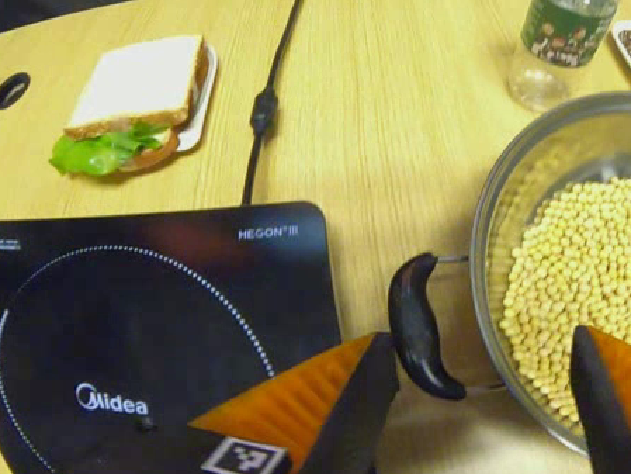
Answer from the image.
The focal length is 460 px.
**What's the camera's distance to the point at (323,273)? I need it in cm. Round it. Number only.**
22

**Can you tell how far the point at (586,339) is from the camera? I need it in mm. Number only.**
125

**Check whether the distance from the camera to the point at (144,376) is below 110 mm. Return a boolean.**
False

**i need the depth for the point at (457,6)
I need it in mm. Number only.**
386

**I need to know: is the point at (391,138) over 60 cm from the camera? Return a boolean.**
False

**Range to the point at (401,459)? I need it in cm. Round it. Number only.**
21

